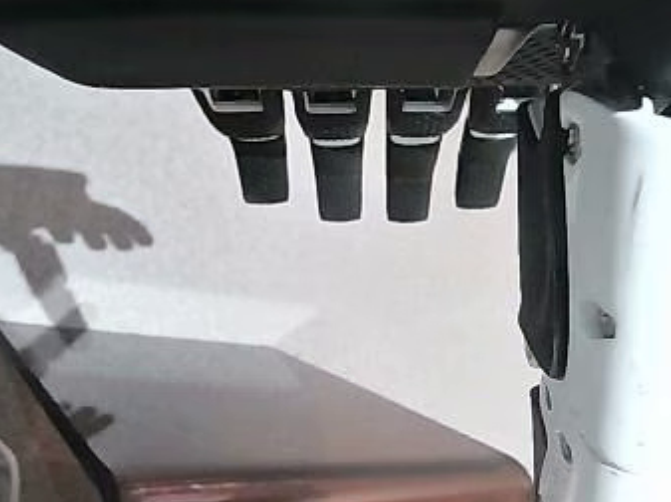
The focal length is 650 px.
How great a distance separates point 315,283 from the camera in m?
0.746

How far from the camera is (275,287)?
0.717 m

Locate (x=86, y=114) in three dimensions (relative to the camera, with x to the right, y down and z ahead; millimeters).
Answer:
(-227, -125, 612)

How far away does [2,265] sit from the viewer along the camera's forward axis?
1.864 ft

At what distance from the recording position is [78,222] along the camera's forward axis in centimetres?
60.5

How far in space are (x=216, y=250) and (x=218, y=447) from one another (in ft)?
1.185

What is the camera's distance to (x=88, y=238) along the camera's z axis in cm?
60.9

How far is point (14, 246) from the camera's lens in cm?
57.4

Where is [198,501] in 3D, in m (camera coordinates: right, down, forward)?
(-0.059, 0.108, 0.282)

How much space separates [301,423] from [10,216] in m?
0.332

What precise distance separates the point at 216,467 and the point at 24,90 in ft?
1.399

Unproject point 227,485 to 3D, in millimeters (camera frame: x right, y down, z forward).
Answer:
(-48, 107, 297)

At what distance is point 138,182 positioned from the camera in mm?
636

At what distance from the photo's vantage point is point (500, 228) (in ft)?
3.044

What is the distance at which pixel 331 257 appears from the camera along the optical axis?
29.94 inches
